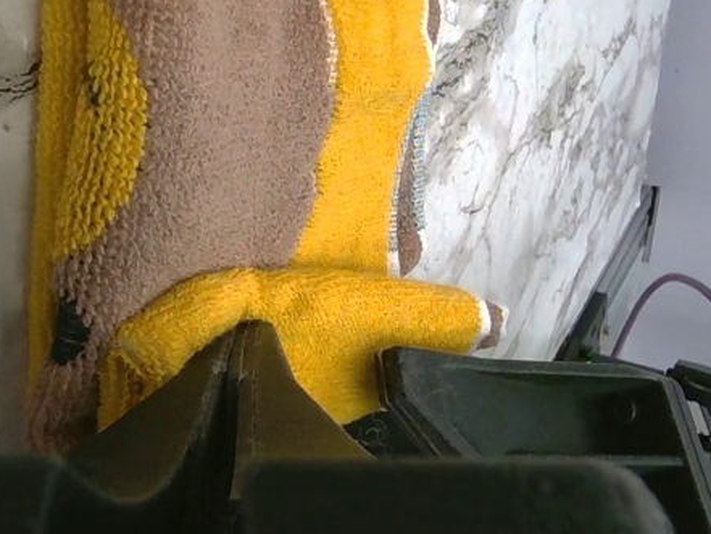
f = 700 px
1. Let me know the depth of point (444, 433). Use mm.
160 millimetres.
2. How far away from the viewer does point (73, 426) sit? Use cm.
11.5 centimetres, roughly.
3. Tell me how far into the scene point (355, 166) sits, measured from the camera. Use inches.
About 6.8 inches.
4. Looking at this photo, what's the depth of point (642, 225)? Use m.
Close to 0.767 metres.
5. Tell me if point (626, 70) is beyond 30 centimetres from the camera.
Yep.
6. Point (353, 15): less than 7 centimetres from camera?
Nope.
